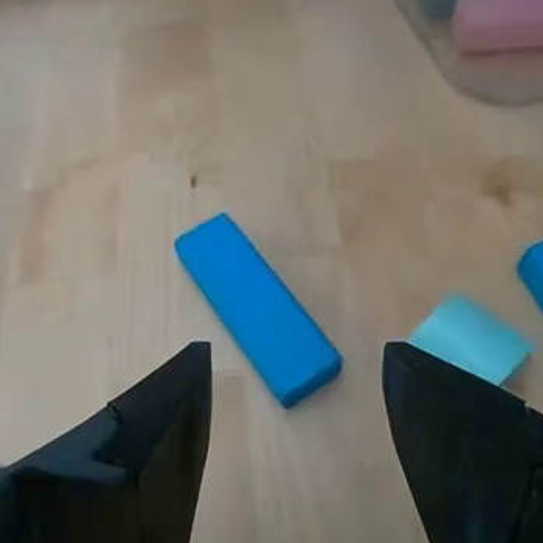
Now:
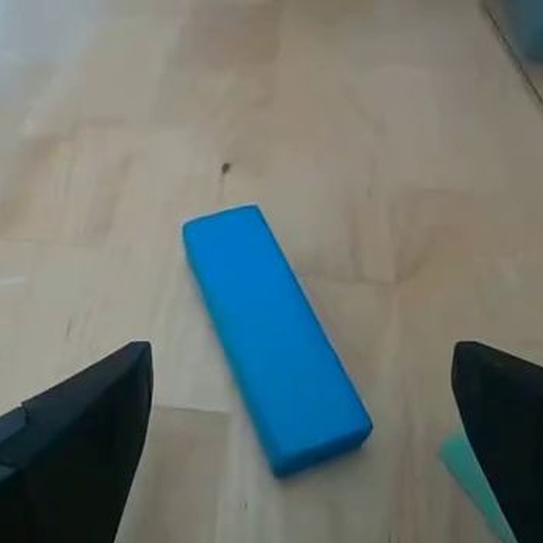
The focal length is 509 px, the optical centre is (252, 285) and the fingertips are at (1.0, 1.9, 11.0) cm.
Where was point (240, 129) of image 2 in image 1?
[195, 142]
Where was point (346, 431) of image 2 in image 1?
[325, 365]
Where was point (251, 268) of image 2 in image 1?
[233, 265]
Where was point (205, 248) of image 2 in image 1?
[196, 257]
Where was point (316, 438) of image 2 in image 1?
[305, 376]
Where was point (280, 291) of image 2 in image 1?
[262, 282]
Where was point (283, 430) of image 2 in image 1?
[280, 374]
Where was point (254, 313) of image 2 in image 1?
[243, 299]
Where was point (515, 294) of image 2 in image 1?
[436, 232]
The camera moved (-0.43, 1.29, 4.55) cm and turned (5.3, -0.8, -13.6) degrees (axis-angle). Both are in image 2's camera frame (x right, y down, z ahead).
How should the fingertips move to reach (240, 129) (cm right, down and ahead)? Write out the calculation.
Match in image 1: (195, 142)
Lens distortion: small
With the camera's turn undone = (195, 142) rotated by (-5.3, 0.8, 13.6) degrees = (232, 183)
Disparity in y = 183 - 129 = 54 px
Pixels from centre = 183 - 285 = -102 px
Depth = (focal length * move down - pixels from centre * move ahead) / disparity = (509 * 1.29 - (-102) * 4.55) / 54 = (656.61 - (-464.1)) / 54 = 1120.71 / 54 = 20.8 cm
Right of the camera = (x - centre x) * depth / focal length = (240 - 252) * 20.8 / 509 = -0.5 cm
Down from the camera = (y - centre y) * depth / focal length = (129 - 285) * 20.8 / 509 = -6.4 cm
From the fingertips = (right, down, depth) - fingertips = (-0.5, -6.4, 20.8) - (1.0, 1.9, 11.0) = (-1.5, -8.3, 9.8) cm
Between the fingers? no
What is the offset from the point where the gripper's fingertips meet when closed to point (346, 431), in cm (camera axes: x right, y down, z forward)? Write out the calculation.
Match in image 1: (325, 365)
Lens distortion: small
With the camera's turn undone = (325, 365) rotated by (-5.3, 0.8, 13.6) degrees = (307, 430)
Disparity in x = 307 - 346 = -39 px
Pixels from centre = 307 - 252 = 55 px
Depth = (focal length * move right - pixels from centre * move ahead) / disparity = (509 * (-0.43) - 55 * 4.55) / (-39) = (-218.87 - 250.25) / (-39) = -469.12 / (-39) = 12.0 cm
Right of the camera = (x - centre x) * depth / focal length = (346 - 252) * 12.0 / 509 = 2.2 cm
Down from the camera = (y - centre y) * depth / focal length = (431 - 285) * 12.0 / 509 = 3.4 cm
From the fingertips = (right, down, depth) - fingertips = (2.2, 3.4, 12.0) - (1.0, 1.9, 11.0) = (1.2, 1.5, 1.0) cm
Between the fingers? no
